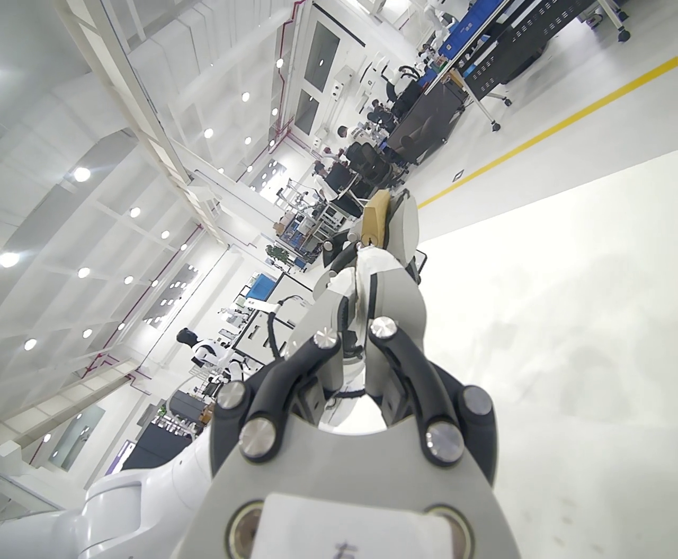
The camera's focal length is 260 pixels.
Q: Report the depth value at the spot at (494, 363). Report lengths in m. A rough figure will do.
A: Roughly 0.32m.
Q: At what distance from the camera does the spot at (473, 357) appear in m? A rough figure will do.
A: Roughly 0.35m.
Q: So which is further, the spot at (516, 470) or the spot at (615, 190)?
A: The spot at (615, 190).
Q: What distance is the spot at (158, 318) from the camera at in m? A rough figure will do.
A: Roughly 5.60m.
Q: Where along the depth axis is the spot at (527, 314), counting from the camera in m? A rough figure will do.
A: Roughly 0.32m.
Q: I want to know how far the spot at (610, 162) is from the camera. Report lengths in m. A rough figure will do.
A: Roughly 1.10m.
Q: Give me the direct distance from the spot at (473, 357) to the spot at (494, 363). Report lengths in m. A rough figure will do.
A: Roughly 0.04m.
